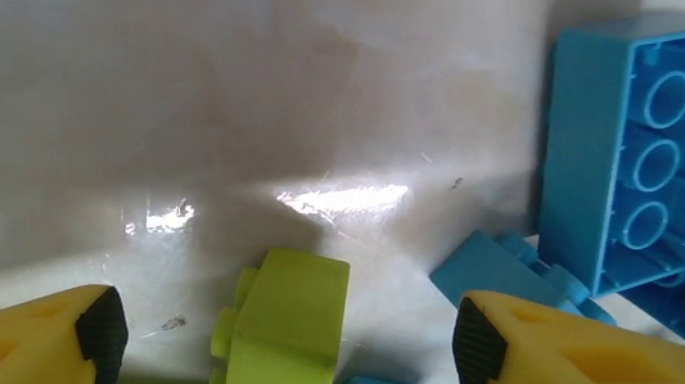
The lime brick at (293, 293) is located 1 cm from the end effector's fingertips.
